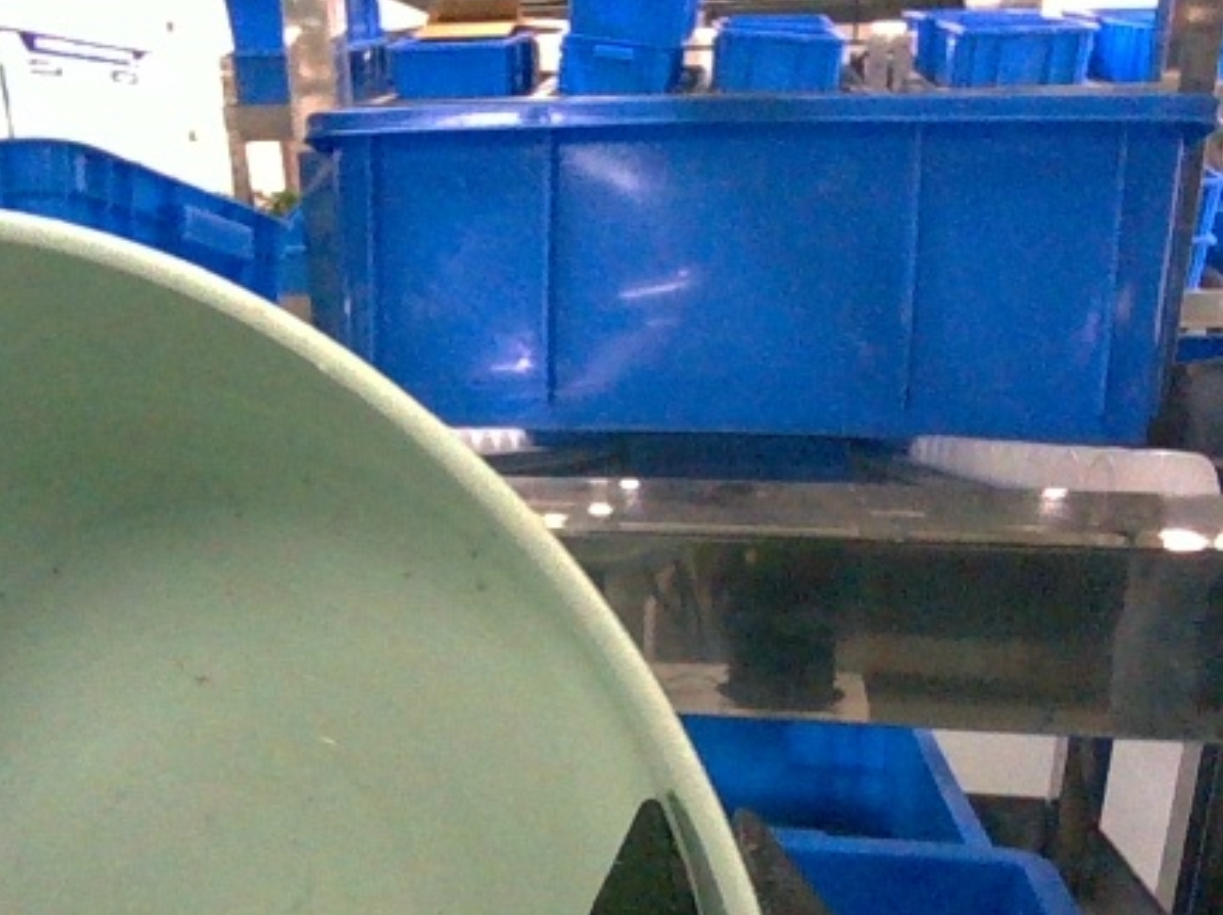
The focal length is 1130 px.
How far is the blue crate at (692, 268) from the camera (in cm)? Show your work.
True size: about 47.9 cm
Endpoints: (314, 268), (1167, 268)
Size in pixels = 1167 - 314 = 853 px
Distance from the camera = focal length * true size / size in pixels = 1130 * 47.9 / 853 = 63.5 cm
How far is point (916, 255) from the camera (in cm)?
60.4
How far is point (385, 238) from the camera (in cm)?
65.2
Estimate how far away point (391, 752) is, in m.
0.107
